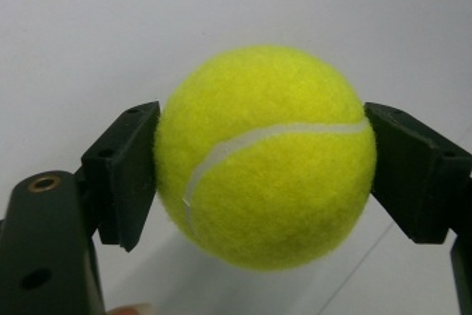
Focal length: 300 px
The span of the yellow-green tennis ball near (264, 151) from edge to edge is 6.7cm.
The yellow-green tennis ball near (264, 151) appears at a camera distance of 7.7cm.
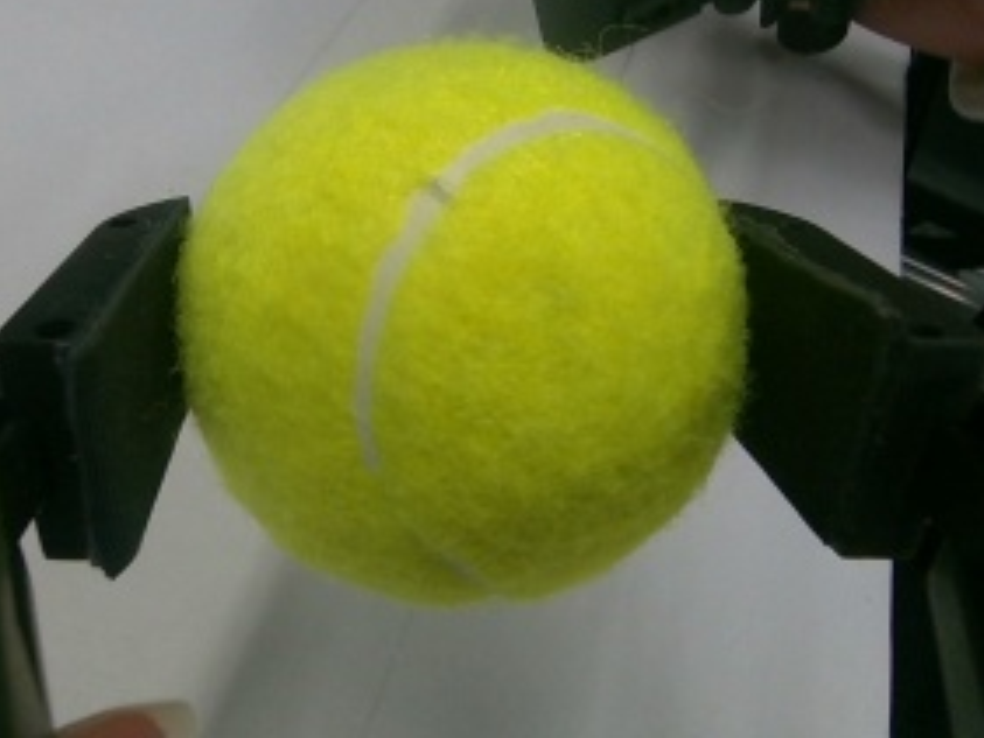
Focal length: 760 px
The yellow-green tennis ball near (463, 288) appears at a camera distance of 7.7cm.
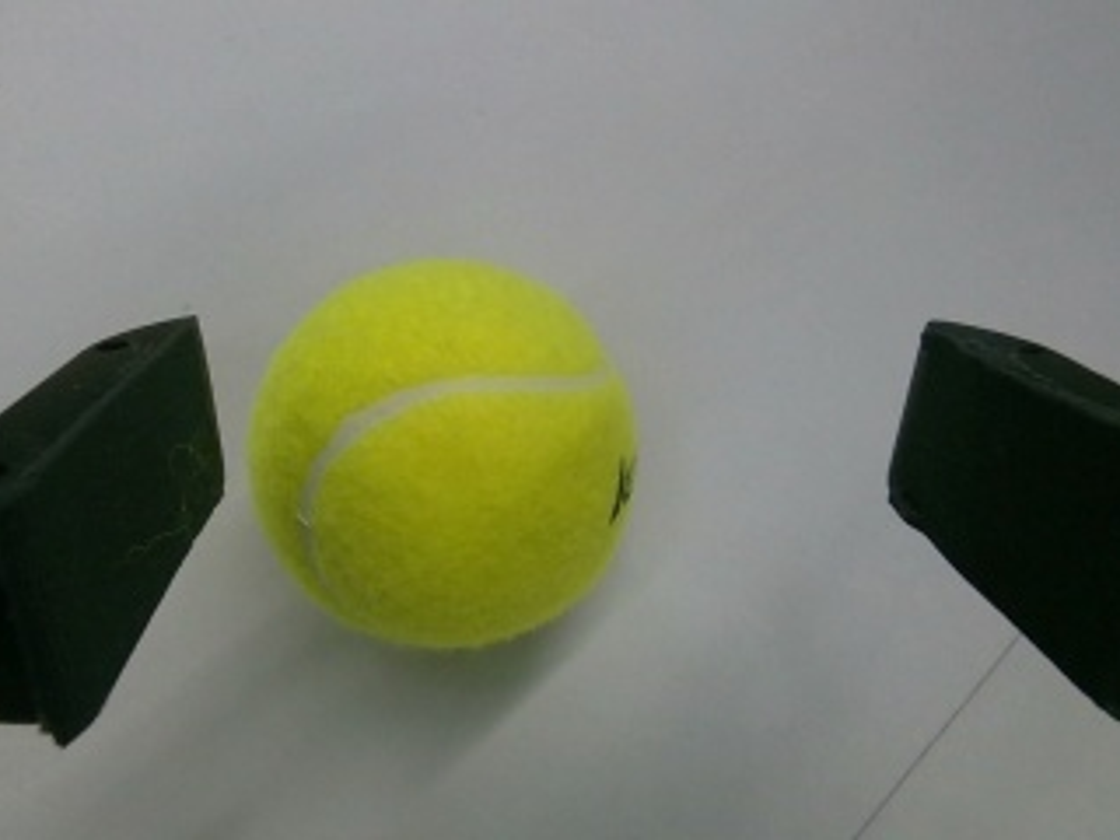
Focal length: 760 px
The yellow-green tennis ball near (442, 428) appears at a camera distance of 10.4cm.
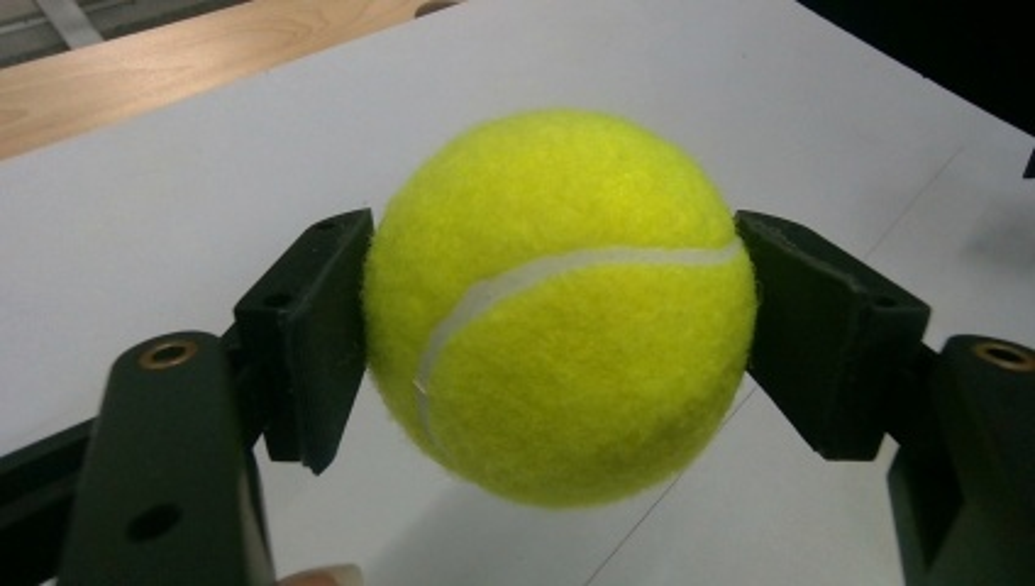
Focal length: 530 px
The yellow-green tennis ball near (557, 289) appears at a camera distance of 7.7cm.
